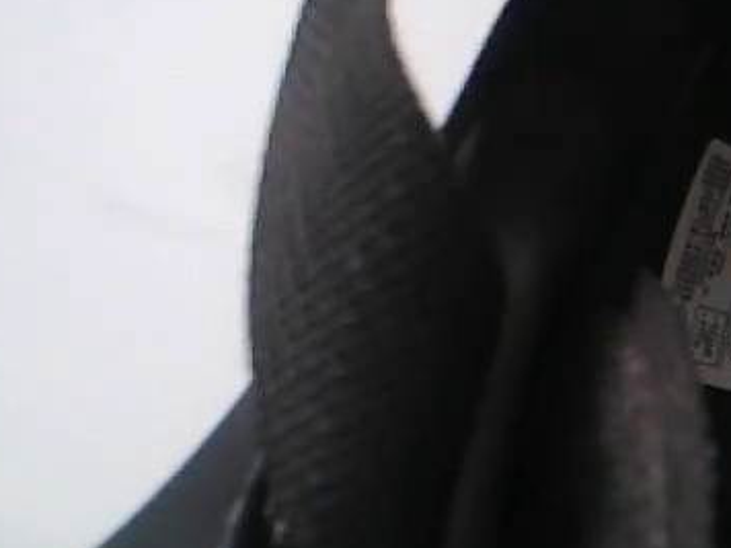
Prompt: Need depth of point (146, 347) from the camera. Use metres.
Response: 0.857 metres

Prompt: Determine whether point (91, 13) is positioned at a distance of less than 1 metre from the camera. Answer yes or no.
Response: yes

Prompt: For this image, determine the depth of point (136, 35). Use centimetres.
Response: 61.7 centimetres

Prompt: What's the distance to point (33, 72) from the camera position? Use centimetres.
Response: 67.8 centimetres

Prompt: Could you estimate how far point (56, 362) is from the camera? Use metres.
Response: 0.933 metres

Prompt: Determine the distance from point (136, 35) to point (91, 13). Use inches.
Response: 1.2 inches

